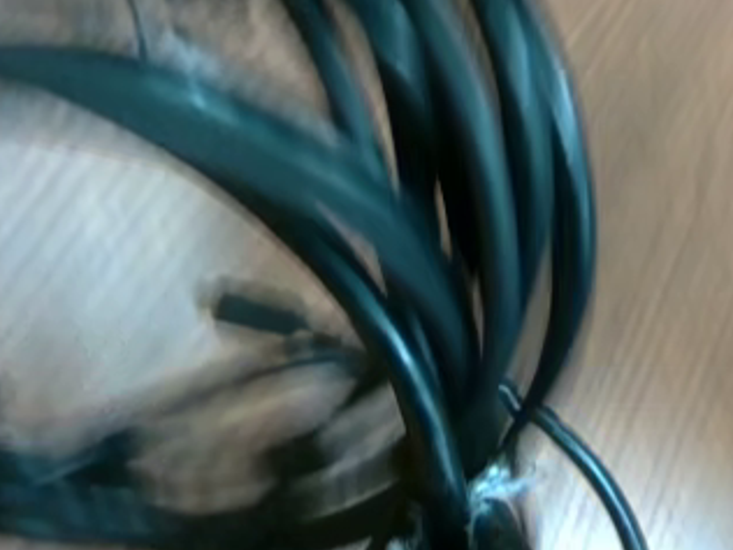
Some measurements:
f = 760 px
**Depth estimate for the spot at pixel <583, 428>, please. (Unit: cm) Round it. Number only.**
35

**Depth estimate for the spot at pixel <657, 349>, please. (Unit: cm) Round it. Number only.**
37

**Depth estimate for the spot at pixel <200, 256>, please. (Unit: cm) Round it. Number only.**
33

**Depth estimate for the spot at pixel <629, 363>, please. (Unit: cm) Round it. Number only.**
36

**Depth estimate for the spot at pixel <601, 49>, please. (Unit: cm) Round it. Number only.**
40

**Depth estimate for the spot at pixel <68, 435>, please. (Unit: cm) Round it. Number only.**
30

